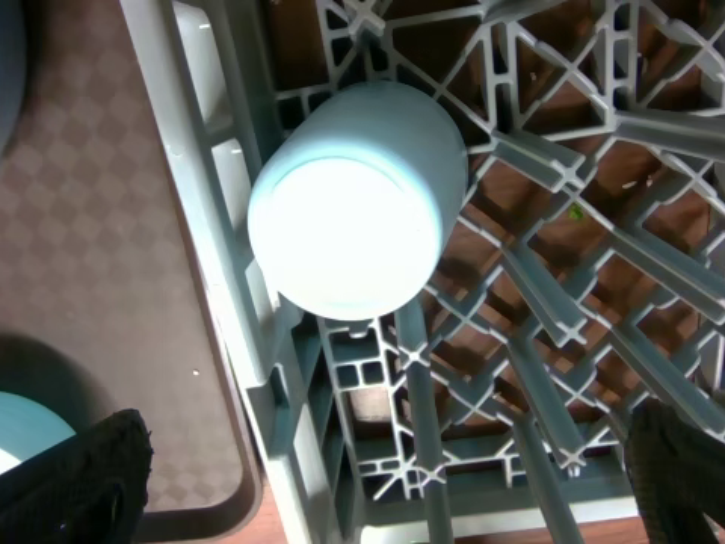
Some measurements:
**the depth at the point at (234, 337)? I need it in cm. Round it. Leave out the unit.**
15

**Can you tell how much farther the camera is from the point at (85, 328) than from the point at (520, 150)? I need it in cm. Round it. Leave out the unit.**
9

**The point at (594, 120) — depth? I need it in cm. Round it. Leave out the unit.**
21

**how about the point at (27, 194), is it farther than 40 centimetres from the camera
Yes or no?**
no

